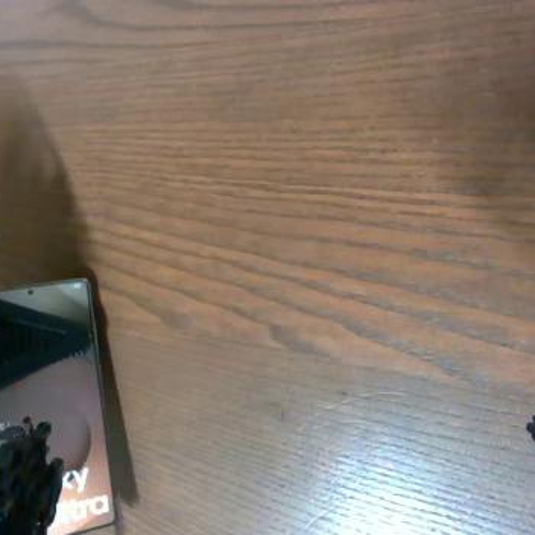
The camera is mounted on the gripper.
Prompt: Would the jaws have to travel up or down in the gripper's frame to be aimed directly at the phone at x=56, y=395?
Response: Down.

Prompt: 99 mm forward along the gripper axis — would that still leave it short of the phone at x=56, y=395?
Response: Yep.

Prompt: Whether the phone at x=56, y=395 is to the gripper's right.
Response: Nope.

